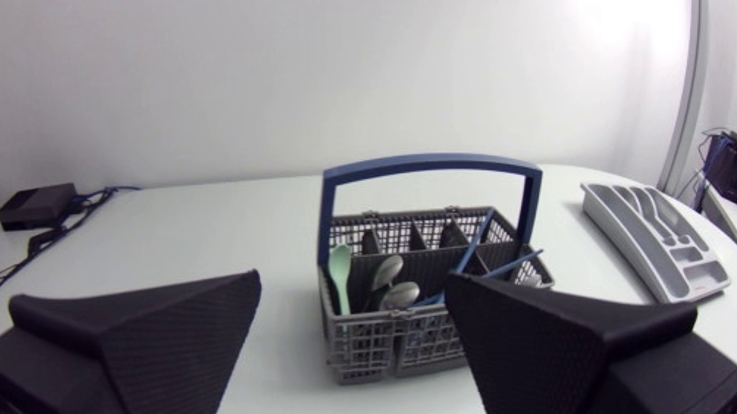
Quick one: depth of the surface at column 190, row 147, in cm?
64.7 cm
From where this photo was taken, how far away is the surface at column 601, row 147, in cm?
89.8 cm
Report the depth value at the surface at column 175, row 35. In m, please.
0.518 m
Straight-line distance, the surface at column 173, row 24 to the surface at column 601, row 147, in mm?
1236 mm
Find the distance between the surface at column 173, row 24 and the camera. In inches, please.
19.9 in
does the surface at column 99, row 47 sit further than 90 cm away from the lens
No
